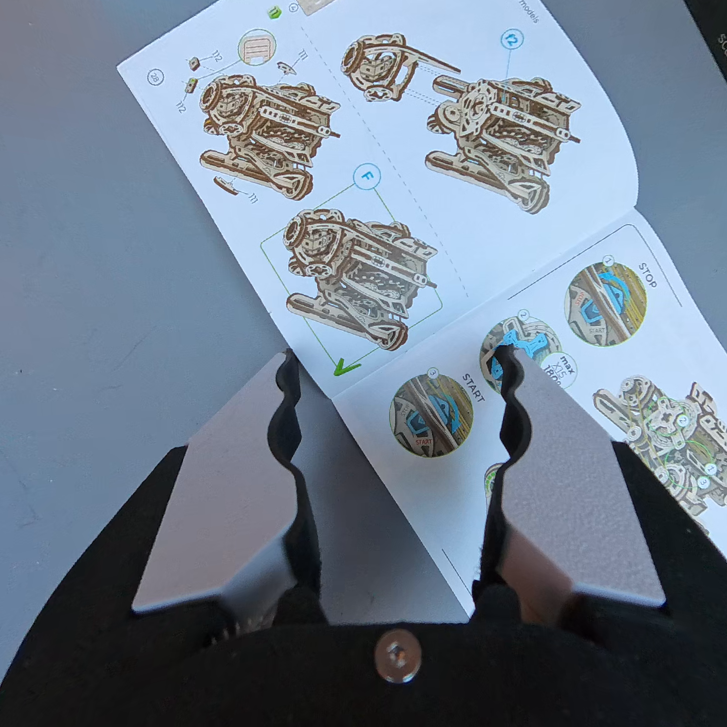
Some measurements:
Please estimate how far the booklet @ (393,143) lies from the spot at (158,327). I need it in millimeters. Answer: About 114 mm.
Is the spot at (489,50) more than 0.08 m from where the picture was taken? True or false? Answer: True
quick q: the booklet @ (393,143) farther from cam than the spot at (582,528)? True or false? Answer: True
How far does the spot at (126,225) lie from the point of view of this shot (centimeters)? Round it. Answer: Approximately 17 cm.
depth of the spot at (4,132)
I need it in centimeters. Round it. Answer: Looks like 17 cm.
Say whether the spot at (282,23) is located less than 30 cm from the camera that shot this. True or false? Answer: True
